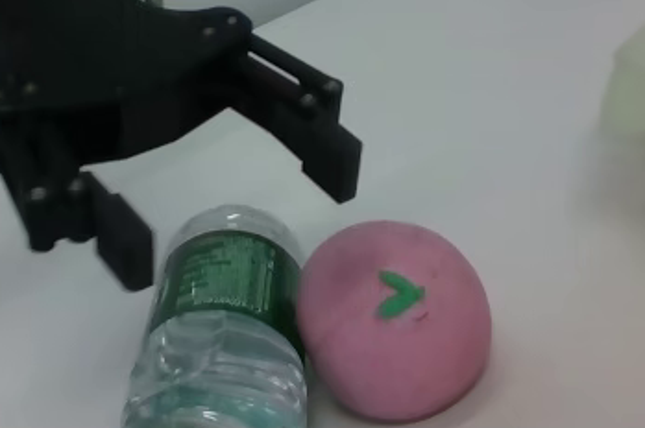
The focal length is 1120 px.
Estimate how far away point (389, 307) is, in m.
0.36
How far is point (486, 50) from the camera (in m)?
0.64
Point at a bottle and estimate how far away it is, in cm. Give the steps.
Location: (215, 416)
Opposite edges: (132, 375), (304, 375)
Span in the image = 304 - 132 = 172 px
Physical span: about 5.7 cm
Depth = focal length * physical span / span in the image = 1120 * 5.7 / 172 = 37.1 cm
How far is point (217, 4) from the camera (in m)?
0.86
